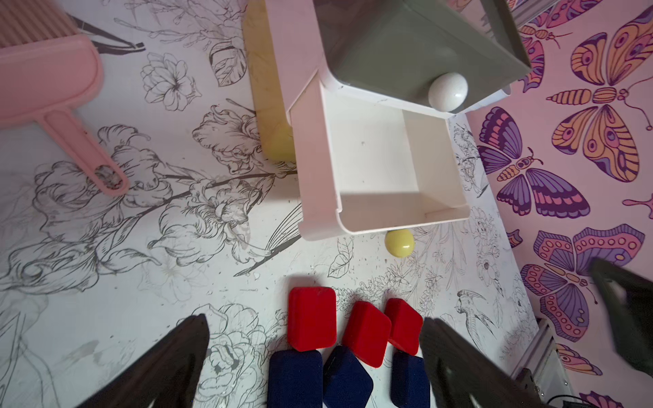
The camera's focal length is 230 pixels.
The width of the white knob at x=447, y=92 is 0.029m.
From the lens, the white knob at x=447, y=92 is about 0.187m away.
The depth of the pink dustpan at x=45, y=70 is 0.192m.
